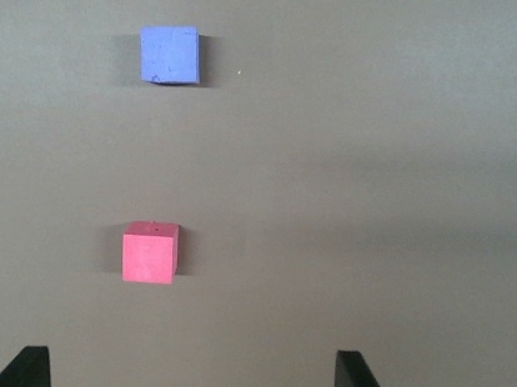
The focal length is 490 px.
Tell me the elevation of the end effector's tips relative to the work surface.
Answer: 46.0 cm
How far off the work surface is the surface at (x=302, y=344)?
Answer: 0.0 cm
